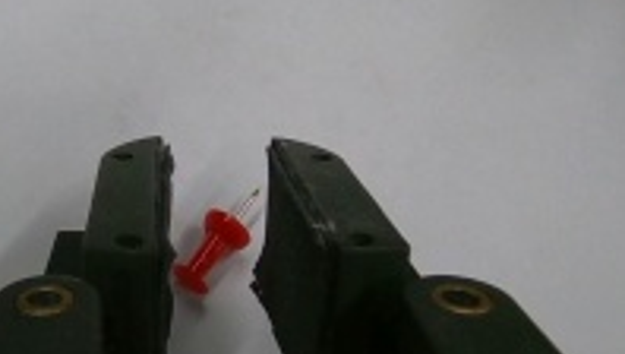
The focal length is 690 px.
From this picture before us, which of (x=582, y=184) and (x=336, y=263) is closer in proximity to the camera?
(x=336, y=263)

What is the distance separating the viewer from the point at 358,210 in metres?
0.087

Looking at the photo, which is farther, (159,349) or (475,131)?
(475,131)

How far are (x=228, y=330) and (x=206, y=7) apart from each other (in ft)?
0.237

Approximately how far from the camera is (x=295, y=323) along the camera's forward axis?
90 millimetres

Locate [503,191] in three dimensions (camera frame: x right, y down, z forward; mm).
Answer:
(39, 3, 155)

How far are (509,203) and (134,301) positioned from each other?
0.098 meters

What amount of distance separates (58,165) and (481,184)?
88mm

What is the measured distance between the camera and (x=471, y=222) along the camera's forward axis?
14.8cm

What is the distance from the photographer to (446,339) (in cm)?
7.0

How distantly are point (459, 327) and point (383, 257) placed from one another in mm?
12

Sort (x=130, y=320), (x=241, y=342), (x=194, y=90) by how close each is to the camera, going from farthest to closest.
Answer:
1. (x=194, y=90)
2. (x=241, y=342)
3. (x=130, y=320)

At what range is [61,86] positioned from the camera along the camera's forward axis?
12.8 centimetres

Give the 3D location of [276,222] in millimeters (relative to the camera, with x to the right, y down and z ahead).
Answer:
(-5, 7, 98)

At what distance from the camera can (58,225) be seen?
0.114 m

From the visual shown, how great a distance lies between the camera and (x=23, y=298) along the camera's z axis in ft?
0.227

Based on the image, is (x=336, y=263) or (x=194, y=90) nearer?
(x=336, y=263)

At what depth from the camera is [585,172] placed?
166 millimetres

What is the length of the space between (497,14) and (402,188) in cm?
6.2

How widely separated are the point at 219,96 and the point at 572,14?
4.03 inches

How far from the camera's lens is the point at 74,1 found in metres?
0.138

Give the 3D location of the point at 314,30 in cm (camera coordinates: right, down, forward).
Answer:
(0.0, -3.3, 15.8)

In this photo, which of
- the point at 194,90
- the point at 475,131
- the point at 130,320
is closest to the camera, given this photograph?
the point at 130,320
